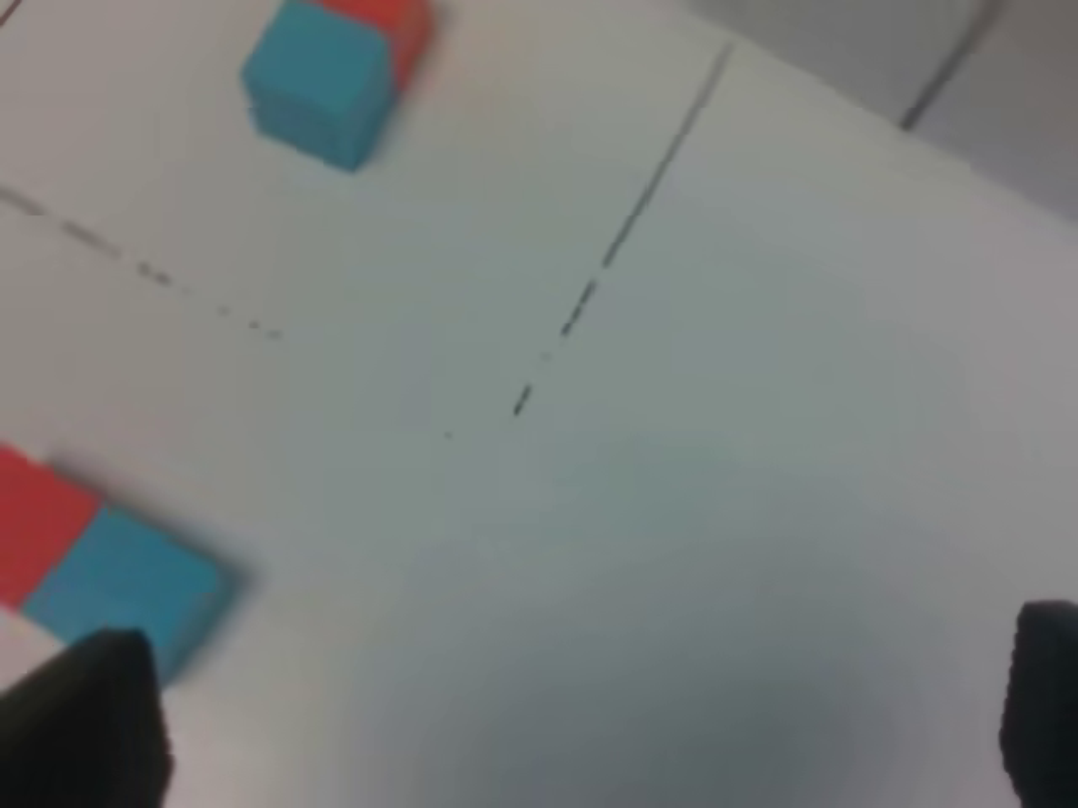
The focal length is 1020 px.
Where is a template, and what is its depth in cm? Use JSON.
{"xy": [319, 78], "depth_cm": 37.9}
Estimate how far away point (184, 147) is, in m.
0.40
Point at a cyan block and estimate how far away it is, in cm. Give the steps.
Location: (127, 583)
Edge pixels: (67, 554), (199, 642)
Apparent size = √((199 - 67)² + (642 - 554)²) = 159 px
True size ≈ 5.0 cm
Depth = focal length · true size / apparent size = 1020 · 5.0 / 159 = 32.1 cm
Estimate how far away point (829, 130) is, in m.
0.46
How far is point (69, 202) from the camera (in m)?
0.38
